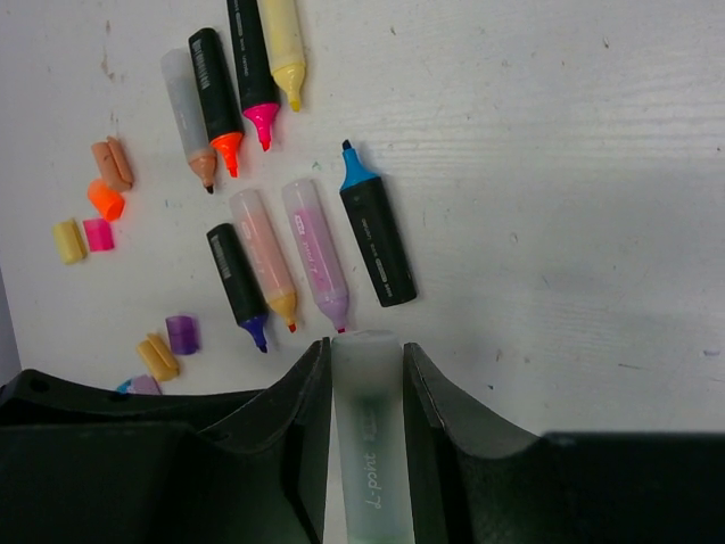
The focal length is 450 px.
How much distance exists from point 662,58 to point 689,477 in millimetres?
210

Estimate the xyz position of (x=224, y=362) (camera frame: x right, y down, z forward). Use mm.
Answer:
(-114, 75, 371)

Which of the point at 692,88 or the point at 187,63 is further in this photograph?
the point at 187,63

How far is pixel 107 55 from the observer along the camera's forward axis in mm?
376

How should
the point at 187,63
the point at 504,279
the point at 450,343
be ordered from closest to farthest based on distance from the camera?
the point at 504,279
the point at 450,343
the point at 187,63

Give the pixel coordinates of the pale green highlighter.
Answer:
(365, 455)

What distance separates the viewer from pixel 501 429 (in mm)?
76

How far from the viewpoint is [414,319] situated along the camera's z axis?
268 millimetres

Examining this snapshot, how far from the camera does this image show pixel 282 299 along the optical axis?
306 millimetres

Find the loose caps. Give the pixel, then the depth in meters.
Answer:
(105,200), 0.396 meters

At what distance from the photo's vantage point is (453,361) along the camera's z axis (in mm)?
259

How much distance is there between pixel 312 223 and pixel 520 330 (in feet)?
0.451

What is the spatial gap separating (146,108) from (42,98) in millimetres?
165

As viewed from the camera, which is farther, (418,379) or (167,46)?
(167,46)

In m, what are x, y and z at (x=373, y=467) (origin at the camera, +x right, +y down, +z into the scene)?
(0.004, 0.064, 0.145)

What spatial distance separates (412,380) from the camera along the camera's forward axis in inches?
4.32

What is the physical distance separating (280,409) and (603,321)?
0.182 metres

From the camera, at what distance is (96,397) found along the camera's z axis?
21.0cm

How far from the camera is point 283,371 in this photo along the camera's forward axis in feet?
1.102
